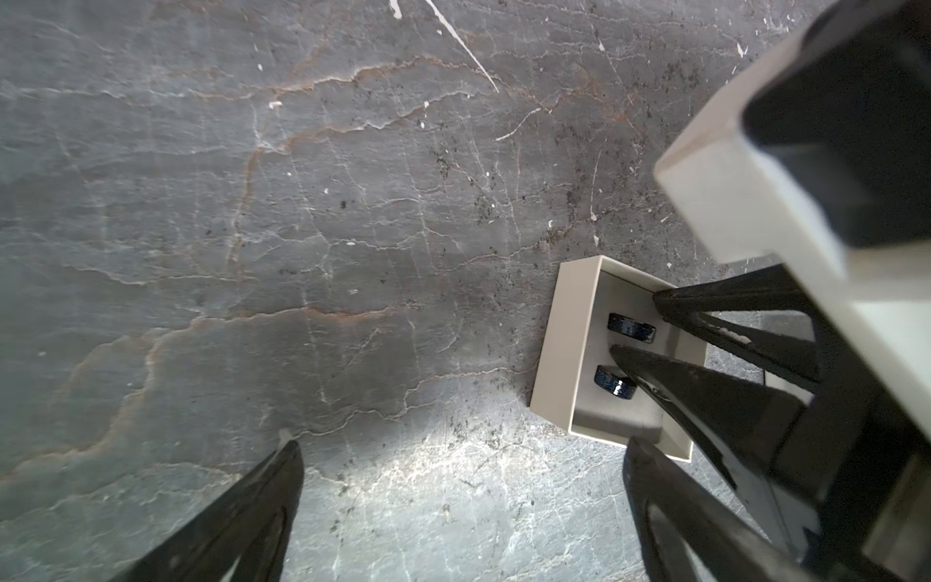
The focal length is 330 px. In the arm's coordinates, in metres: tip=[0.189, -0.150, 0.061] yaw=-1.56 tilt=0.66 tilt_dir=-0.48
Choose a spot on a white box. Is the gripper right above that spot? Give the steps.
White box: at (573, 393)
Spot straight below the gripper: (424, 412)
Error right in the picture ≈ 0.058 m
Error up in the picture ≈ 0.009 m
Picture right, in the arm's axes = (cos(yaw), sin(yaw)) = (cos(-1.56), sin(-1.56)) = (0.011, -1.000)
Picture up, in the arm's axes = (-sin(yaw), cos(yaw)) = (1.000, 0.011)
Move = error right × picture right + error up × picture up = 0.058 × (0.011, -1.000) + 0.009 × (1.000, 0.011) = (0.010, -0.058) m
Target = tip + move = (0.189, -0.150) + (0.010, -0.058) = (0.199, -0.208) m
Length of the move = √(0.010² + (-0.058)²) = 0.059 m
Lined up (within 0.02 m)? 0.059 ≥ 0.02, so no
